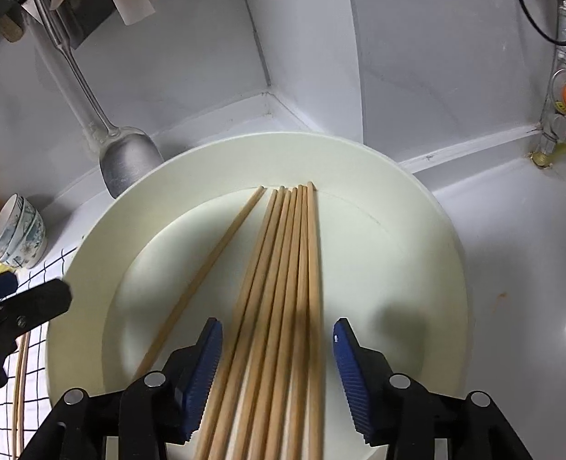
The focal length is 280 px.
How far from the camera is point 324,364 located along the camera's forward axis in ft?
0.52

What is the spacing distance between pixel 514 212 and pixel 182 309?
13.28 inches

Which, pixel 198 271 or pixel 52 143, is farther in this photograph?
pixel 52 143

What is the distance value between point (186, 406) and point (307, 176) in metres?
0.21

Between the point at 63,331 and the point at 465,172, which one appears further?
the point at 465,172

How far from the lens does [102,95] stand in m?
0.32

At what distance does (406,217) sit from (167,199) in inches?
8.32

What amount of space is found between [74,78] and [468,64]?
0.47 meters

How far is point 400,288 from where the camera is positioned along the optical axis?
18.0cm

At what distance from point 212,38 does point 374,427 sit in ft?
1.45

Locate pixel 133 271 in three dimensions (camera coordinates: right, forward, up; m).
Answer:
(-0.143, 0.241, -0.036)

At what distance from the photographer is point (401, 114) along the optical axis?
0.653ft

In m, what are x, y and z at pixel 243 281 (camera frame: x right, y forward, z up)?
(-0.030, 0.208, -0.038)

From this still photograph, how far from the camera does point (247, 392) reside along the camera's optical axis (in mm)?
155

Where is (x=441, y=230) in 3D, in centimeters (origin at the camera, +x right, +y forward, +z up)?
(9.2, 14.4, 0.2)

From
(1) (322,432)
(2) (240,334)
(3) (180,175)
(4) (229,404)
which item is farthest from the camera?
(3) (180,175)

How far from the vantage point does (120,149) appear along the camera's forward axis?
31.0 centimetres

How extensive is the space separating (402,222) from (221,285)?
14.4cm

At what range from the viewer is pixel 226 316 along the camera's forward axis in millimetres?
194

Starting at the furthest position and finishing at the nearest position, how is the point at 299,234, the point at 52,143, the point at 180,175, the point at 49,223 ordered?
the point at 49,223
the point at 52,143
the point at 180,175
the point at 299,234

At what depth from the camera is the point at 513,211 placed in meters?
0.23

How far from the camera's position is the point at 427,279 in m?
0.16

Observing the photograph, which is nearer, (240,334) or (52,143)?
(240,334)
